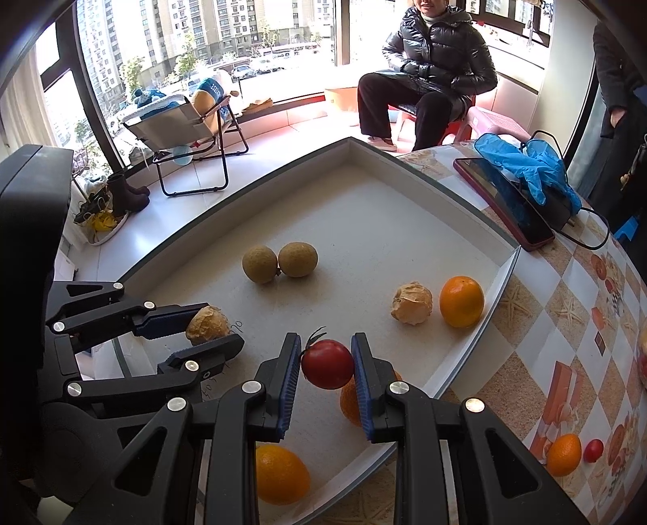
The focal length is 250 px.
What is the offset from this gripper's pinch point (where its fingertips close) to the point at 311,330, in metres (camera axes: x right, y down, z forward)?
(-0.011, 0.000, 0.037)

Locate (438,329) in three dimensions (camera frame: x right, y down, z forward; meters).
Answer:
(0.082, 0.038, 0.165)

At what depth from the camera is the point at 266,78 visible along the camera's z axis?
1.403 m

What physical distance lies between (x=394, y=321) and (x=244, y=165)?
4.588 ft

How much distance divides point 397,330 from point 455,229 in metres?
0.122

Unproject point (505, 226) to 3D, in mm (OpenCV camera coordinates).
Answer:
(206, -57, 228)

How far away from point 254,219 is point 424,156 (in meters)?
0.242

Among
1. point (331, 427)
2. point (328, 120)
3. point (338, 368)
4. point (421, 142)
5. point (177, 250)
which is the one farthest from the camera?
point (328, 120)

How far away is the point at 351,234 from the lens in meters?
0.211

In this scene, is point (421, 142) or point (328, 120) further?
point (328, 120)

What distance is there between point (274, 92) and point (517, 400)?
2076 millimetres

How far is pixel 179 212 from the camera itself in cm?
111.1

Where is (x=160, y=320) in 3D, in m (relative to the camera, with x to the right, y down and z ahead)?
(-0.097, 0.026, 0.122)

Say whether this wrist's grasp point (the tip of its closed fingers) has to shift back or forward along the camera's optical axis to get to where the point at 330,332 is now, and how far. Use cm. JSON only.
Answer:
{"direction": "forward", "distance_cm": 3.6}

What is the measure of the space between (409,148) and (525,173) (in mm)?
1324

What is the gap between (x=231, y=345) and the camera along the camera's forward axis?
0.138 metres

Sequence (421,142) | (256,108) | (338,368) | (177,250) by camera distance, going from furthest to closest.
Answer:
(256,108)
(421,142)
(177,250)
(338,368)

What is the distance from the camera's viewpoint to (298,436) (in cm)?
13.0

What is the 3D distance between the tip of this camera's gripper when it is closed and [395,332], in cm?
5.9

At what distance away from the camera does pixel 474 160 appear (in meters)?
0.287

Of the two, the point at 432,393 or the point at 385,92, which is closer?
the point at 432,393

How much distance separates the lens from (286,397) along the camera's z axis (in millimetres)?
79

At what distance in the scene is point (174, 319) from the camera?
0.428 ft

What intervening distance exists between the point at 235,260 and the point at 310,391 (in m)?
0.120

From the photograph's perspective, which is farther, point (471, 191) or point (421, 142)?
point (421, 142)

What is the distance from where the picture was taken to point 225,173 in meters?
1.109

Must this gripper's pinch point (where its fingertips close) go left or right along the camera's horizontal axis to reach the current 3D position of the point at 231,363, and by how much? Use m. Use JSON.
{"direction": "left", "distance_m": 0.065}
